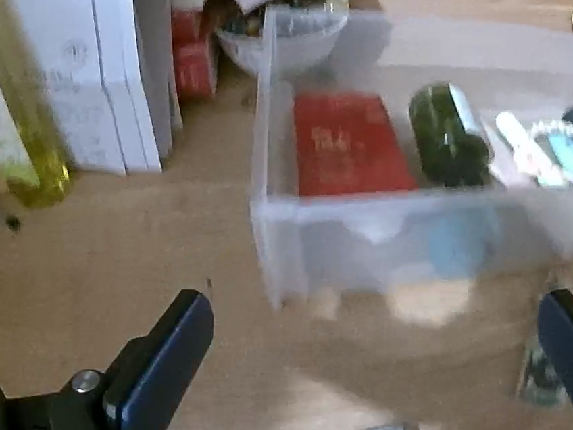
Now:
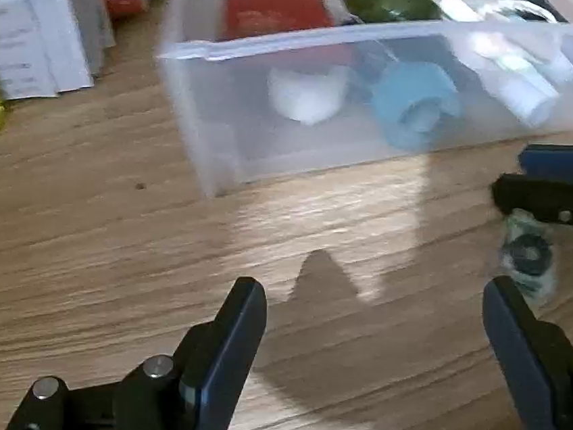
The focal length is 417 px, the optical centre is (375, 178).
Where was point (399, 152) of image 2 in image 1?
[447, 276]
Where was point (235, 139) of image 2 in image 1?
[306, 268]
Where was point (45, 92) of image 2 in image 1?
[114, 168]
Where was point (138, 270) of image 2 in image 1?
[206, 362]
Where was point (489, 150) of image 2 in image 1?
[524, 279]
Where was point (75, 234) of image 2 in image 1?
[145, 319]
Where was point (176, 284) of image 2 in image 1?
[241, 379]
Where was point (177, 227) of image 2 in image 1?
[243, 328]
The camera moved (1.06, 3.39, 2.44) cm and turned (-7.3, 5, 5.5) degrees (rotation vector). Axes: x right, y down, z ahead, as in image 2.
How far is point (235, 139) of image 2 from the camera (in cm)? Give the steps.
In image 1: (306, 268)
Lens distortion: too large to triangulate
Estimated depth ≈ 14.7 cm
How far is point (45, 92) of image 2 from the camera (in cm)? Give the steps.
In image 1: (114, 168)
Lens distortion: too large to triangulate
Estimated depth ≈ 19.1 cm
